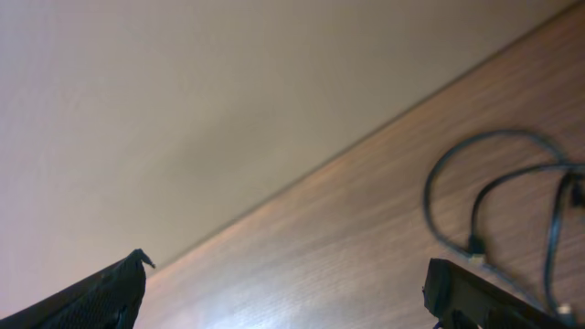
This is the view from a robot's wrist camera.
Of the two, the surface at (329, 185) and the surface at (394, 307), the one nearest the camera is the surface at (394, 307).
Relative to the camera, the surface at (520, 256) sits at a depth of 30.1 centimetres.
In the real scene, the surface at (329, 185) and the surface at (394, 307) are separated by 18.3 centimetres, point to point.
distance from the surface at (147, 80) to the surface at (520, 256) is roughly 41.1 centimetres
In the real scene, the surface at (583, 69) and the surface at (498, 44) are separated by 9.3 centimetres, point to point.
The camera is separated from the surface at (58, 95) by 26.3 centimetres.
